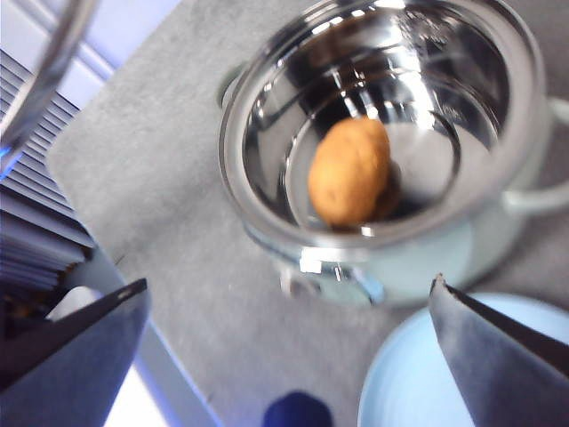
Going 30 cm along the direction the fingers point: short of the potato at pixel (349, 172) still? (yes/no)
No.
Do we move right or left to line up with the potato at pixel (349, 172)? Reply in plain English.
Pretty sure it's right.
